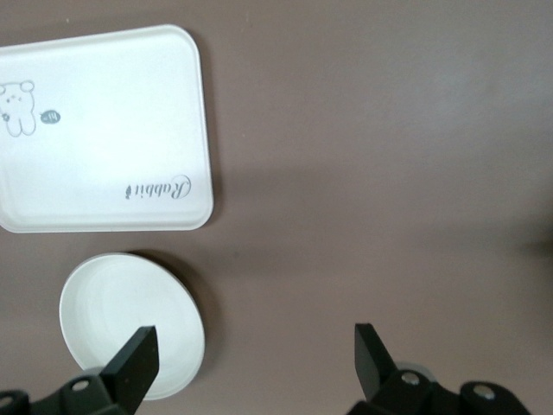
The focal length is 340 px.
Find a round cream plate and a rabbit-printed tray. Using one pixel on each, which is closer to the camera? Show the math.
Round cream plate: pixel (129, 323), depth ≈ 43.6 cm
Rabbit-printed tray: pixel (104, 130), depth ≈ 38.4 cm
Comparison: 38.4 < 43.6
Closer: rabbit-printed tray
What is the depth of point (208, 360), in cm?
42.6
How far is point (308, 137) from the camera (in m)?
0.348
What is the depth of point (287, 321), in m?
0.393
